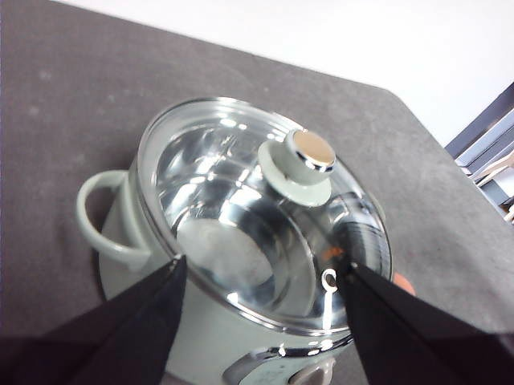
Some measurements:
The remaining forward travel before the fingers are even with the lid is 26.8 cm.
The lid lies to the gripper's left.
